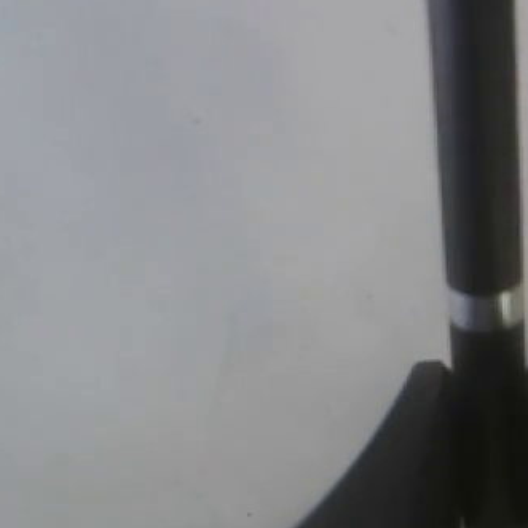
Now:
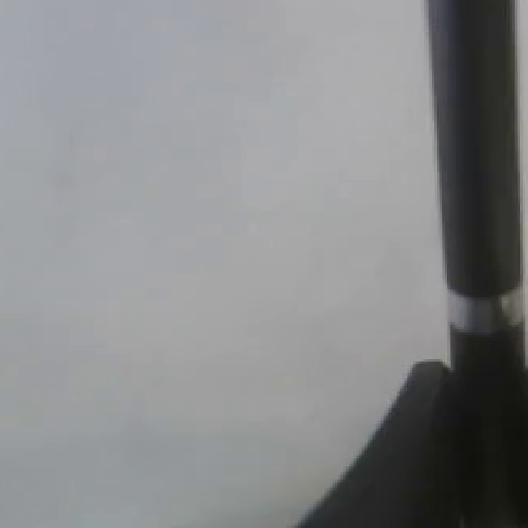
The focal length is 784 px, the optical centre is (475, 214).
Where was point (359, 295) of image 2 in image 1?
[277, 389]
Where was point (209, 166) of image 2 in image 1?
[98, 277]
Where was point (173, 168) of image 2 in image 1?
[60, 283]
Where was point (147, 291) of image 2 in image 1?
[54, 411]
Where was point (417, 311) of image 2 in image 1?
[339, 398]
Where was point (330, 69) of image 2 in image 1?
[209, 166]
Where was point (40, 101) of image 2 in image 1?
out of view
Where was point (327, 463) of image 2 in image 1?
out of view
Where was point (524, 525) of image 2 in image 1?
on the gripper
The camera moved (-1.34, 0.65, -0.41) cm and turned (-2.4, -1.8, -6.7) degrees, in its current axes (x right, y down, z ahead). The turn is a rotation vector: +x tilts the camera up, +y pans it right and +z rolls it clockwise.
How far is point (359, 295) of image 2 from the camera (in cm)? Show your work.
In image 1: (277, 389)
Lens distortion: small
Without the rotation = (277, 389) rotated by (2.4, 1.8, 6.7) degrees = (288, 331)
Shift in x = 288 − 359 = -71 px
Pixels from centre = 288 − 475 = -187 px
Depth = (focal length × move right − pixels from centre × move ahead) ÷ shift = (784 × (-1.34) − (-187) × (-0.41)) ÷ (-71) = (-1050.56 − 76.67) ÷ (-71) = -1127.23 ÷ (-71) = 15.9 cm
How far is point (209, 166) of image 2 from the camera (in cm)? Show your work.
In image 1: (98, 277)
Lens distortion: small
Without the rotation = (98, 277) rotated by (2.4, 1.8, 6.7) degrees = (126, 201)
Shift in x = 126 − 209 = -83 px
Pixels from centre = 126 − 475 = -349 px
Depth = (focal length × move right − pixels from centre × move ahead) ÷ shift = (784 × (-1.34) − (-349) × (-0.41)) ÷ (-83) = (-1050.56 − 143.09) ÷ (-83) = -1193.65 ÷ (-83) = 14.4 cm
